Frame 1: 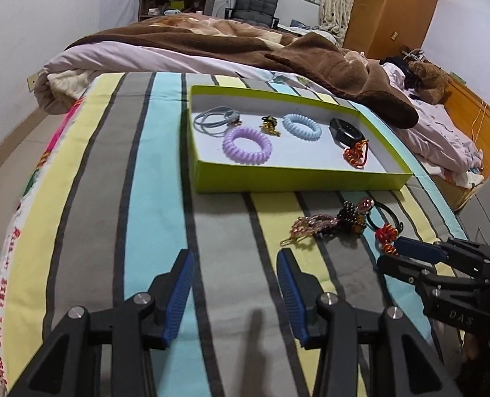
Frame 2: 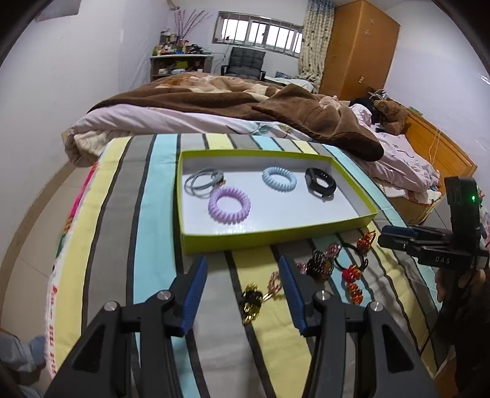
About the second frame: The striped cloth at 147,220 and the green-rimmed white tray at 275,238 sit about 14.7 cm from each other.
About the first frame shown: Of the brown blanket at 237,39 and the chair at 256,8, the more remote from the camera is the chair.
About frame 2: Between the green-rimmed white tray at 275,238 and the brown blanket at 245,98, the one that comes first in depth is the green-rimmed white tray.
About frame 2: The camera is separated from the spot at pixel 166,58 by 166.7 cm.
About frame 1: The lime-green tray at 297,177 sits 19.8 cm from the camera.
